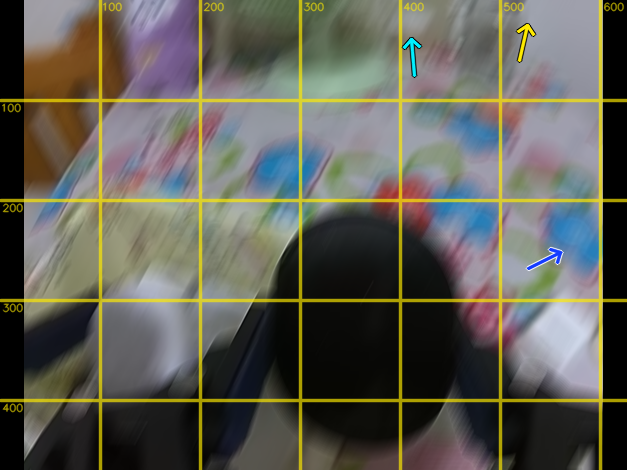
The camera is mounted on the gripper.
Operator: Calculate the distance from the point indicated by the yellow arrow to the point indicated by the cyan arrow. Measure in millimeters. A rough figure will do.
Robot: ~232 millimetres
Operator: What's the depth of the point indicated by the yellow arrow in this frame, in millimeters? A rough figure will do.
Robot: ~482 millimetres
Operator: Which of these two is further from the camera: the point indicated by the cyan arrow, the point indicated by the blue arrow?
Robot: the point indicated by the cyan arrow
